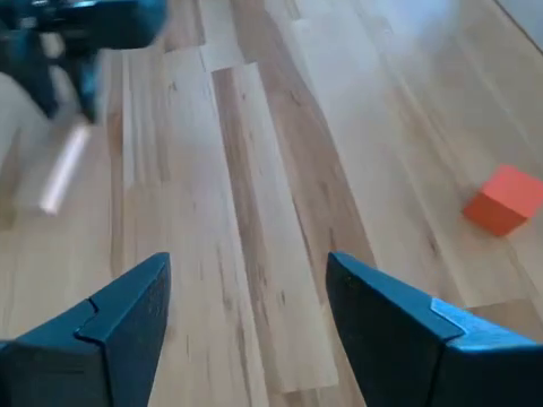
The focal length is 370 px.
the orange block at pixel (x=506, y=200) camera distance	225 mm.
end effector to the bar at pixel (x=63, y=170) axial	215 mm.
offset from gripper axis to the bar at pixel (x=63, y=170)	Left: 146 mm, down: 29 mm.
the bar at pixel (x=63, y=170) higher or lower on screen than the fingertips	Higher.
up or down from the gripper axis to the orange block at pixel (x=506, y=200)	Down.
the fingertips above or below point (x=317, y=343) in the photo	Above.
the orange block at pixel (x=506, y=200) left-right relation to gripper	Right.
